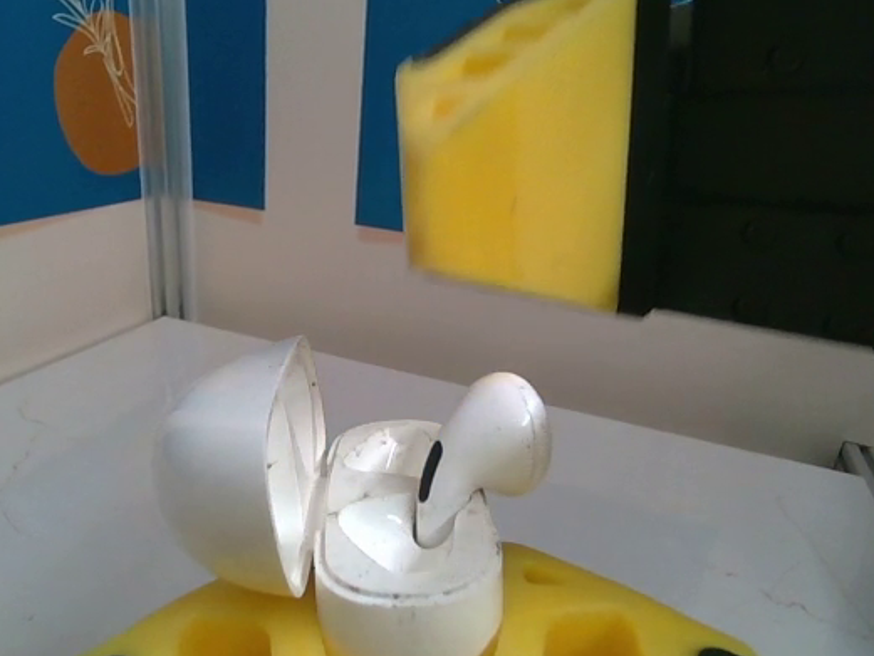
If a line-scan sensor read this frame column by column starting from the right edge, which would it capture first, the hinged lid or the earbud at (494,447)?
the earbud
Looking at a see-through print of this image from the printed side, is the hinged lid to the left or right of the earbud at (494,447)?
left
